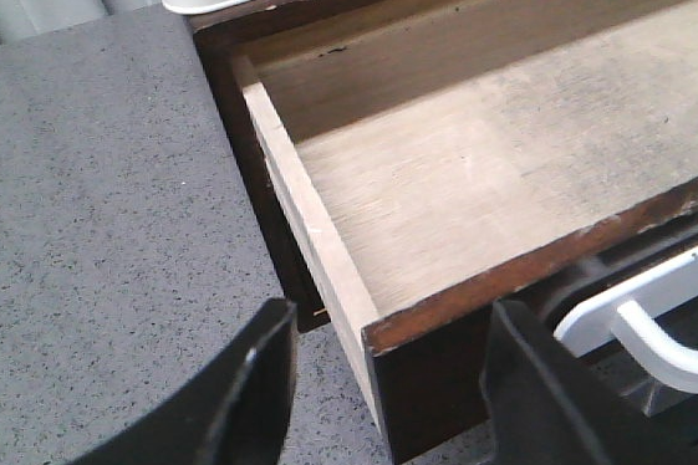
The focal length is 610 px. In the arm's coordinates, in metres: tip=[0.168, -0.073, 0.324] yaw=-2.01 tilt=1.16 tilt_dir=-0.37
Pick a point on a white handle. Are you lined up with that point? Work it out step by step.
White handle: pixel (686, 368)
Spot straight below the gripper: below the image
Offset right in the image ≈ 0.076 m
Offset up in the image ≈ 0.025 m
Image right, in the arm's axes = (cos(yaw), sin(yaw)) = (cos(-2.01), sin(-2.01)) = (-0.425, -0.905)
Image up, in the arm's axes = (-sin(yaw), cos(yaw)) = (0.905, -0.425)
Move = offset right · image right + offset up · image up = 0.076 · (-0.425, -0.905) + 0.025 · (0.905, -0.425) = (-0.010, -0.079) m
Target = tip + move = (0.168, -0.073) + (-0.010, -0.079) = (0.158, -0.152) m
Length of the move = √((-0.010)² + (-0.079)²) = 0.080 m
Lined up (within 0.02 m)? 0.080 ≥ 0.02, so no
